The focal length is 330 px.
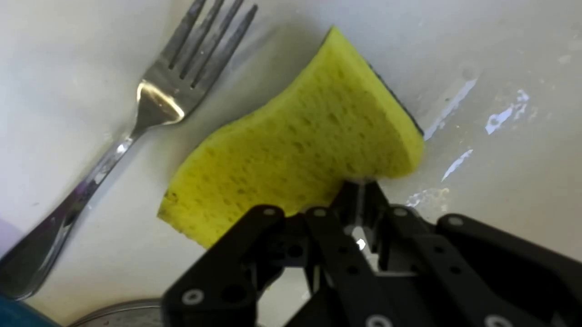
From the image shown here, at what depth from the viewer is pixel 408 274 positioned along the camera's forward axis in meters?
0.097

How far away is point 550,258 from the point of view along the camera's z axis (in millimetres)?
101

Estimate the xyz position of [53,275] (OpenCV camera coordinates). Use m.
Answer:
(-0.136, 0.063, 0.189)

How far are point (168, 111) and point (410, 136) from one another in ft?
0.363

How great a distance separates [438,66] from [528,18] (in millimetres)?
43

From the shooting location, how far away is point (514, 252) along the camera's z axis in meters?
0.103

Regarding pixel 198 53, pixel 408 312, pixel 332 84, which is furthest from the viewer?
pixel 198 53

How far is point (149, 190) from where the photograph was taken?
174mm

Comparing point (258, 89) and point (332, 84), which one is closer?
point (332, 84)

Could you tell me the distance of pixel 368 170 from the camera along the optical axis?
0.146 m

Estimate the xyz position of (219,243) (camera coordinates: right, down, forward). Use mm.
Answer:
(-23, 25, 106)

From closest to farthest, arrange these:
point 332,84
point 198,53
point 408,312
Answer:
point 408,312 → point 332,84 → point 198,53

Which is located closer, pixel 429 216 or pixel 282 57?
pixel 282 57

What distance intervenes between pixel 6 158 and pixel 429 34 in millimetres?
213

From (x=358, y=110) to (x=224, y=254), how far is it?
0.247ft

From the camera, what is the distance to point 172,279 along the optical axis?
19.1cm

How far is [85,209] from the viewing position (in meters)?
0.177

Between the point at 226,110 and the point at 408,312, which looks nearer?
the point at 408,312

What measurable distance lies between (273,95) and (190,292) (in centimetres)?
10.1

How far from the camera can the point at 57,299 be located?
0.637 ft

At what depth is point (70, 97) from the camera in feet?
0.518

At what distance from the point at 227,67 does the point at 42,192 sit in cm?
11.7

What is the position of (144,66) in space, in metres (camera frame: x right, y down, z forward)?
(-0.069, -0.045, 0.154)
